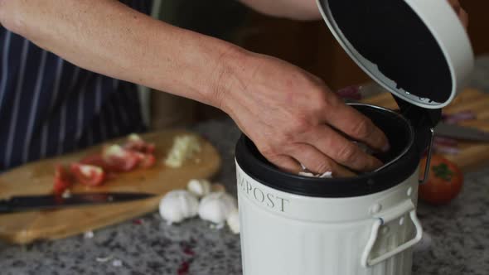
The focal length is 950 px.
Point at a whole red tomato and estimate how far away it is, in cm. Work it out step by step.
Pixel: (440, 180)
Edges: (435, 204), (445, 158)
Apparent size = sqrt((445 - 435)**2 + (204 - 158)**2) = 47 px
Real size ~ 6.0 cm
Distance from the camera = focal length * real size / apparent size = 950 * 6.0 / 47 = 121.3 cm
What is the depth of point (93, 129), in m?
1.526
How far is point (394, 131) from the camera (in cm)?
99.9
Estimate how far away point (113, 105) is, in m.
1.545
